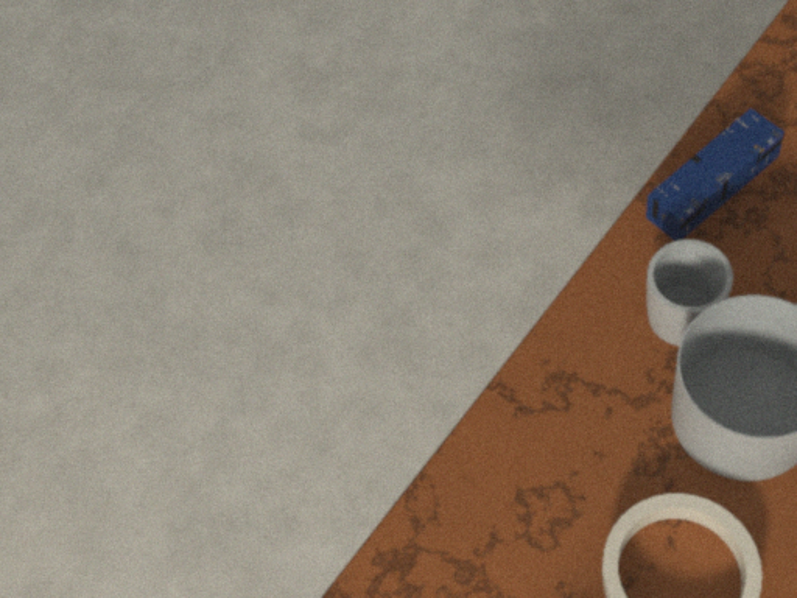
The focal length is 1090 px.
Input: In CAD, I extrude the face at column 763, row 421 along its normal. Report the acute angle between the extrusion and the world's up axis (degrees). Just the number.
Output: 0
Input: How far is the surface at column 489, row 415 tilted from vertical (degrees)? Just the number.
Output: 90
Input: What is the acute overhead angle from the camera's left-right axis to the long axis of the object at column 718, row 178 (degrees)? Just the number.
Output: 40
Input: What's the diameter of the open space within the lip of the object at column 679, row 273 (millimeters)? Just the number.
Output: 47
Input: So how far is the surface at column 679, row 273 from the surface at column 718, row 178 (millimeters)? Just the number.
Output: 77
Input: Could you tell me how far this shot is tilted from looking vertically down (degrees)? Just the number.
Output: 29
